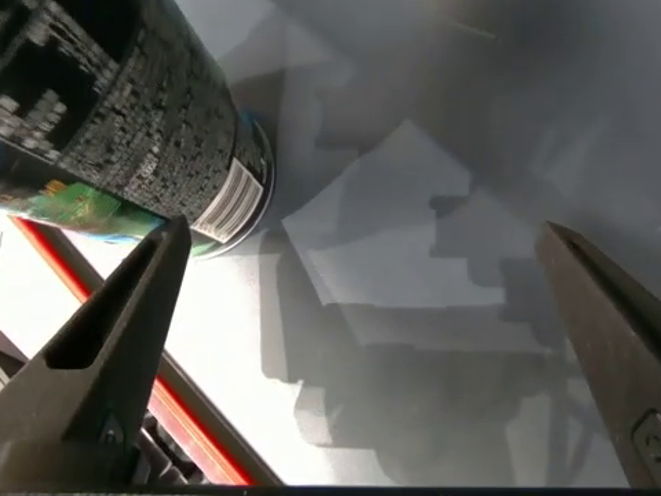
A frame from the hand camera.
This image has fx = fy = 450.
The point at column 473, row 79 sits 0.19 metres from the camera.
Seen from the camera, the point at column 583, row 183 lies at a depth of 0.18 metres.
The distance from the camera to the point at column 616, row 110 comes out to 0.19 metres.
